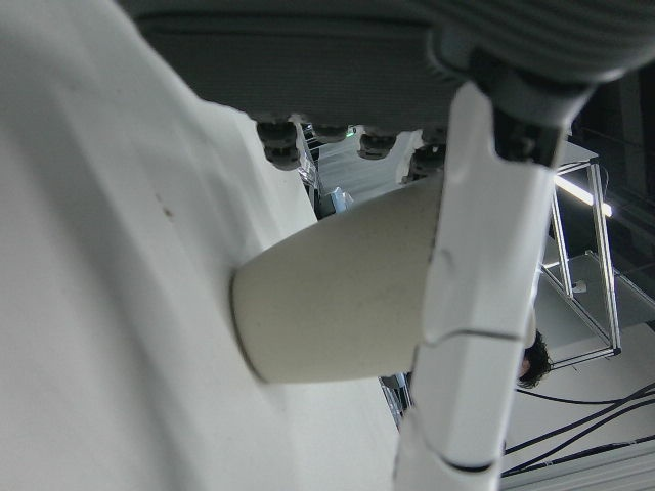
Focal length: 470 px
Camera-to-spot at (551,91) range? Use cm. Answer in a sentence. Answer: The estimated depth of the spot at (551,91) from the camera is 6.7 cm.
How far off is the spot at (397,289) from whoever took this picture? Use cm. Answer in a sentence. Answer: Measured from the camera, the spot at (397,289) is 14.9 cm away.
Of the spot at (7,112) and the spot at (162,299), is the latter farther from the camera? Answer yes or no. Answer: Yes
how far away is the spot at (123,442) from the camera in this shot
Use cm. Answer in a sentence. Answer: The spot at (123,442) appears at a camera distance of 9.7 cm.
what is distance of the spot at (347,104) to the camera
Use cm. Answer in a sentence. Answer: The spot at (347,104) lies at roughly 9.1 cm from the camera.
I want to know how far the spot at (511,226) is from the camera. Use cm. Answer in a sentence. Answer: From the lens, the spot at (511,226) is about 7.5 cm away.
